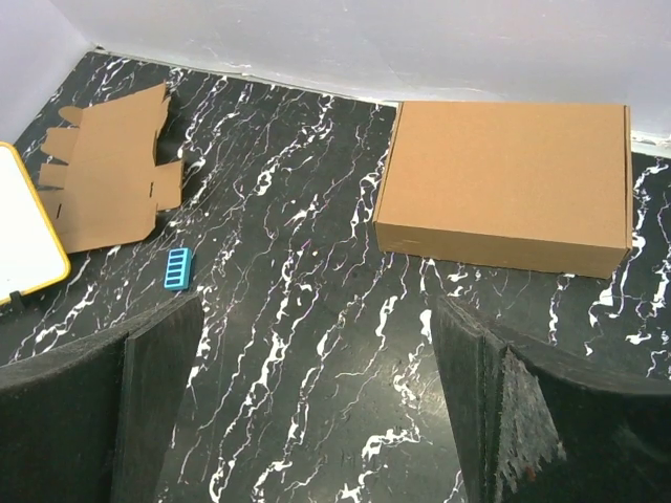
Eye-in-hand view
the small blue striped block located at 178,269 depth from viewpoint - 22.5 inches
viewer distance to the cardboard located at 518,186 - 17.8 inches
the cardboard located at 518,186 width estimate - 10.2 inches
